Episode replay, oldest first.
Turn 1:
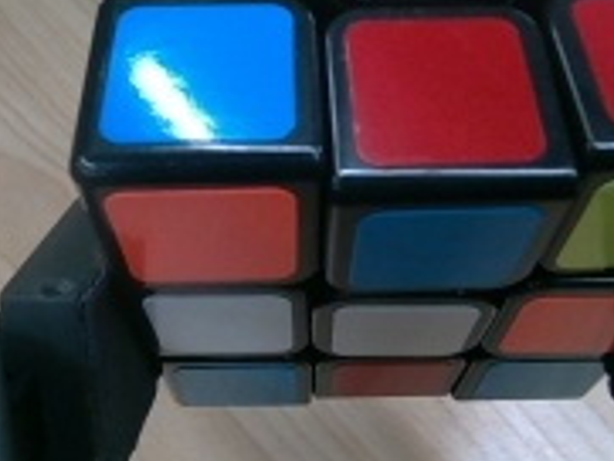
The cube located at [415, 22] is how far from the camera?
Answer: That's 6.1 centimeters.
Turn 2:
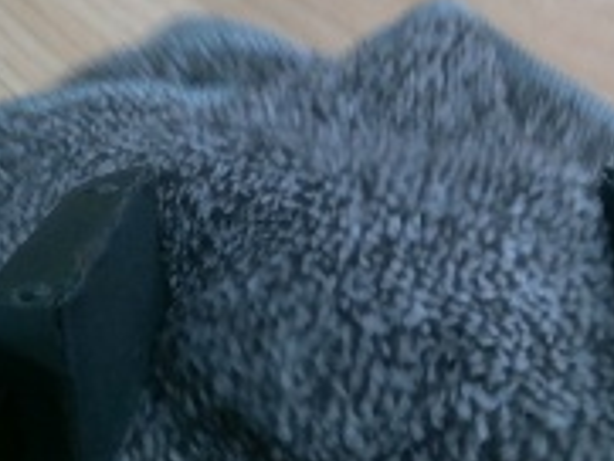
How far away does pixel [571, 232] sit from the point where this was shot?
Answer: It's 9.5 centimeters away.
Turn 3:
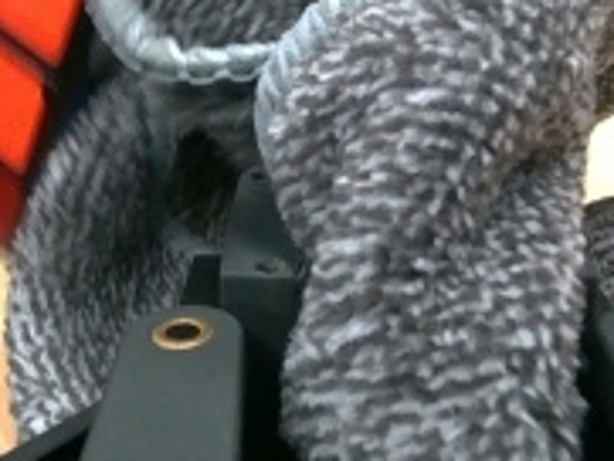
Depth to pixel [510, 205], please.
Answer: About 7.4 centimeters from the camera.
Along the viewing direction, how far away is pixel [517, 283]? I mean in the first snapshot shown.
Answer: 7.2 centimeters, roughly.
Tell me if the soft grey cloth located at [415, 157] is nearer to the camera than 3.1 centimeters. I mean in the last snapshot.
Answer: No
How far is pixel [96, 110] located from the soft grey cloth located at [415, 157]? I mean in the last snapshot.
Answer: Close to 5.0 centimeters.
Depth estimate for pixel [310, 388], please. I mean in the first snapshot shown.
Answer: That's 9.1 centimeters.
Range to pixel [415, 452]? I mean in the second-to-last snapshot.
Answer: 8.1 centimeters.
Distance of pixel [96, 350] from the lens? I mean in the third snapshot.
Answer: 9.2 centimeters.
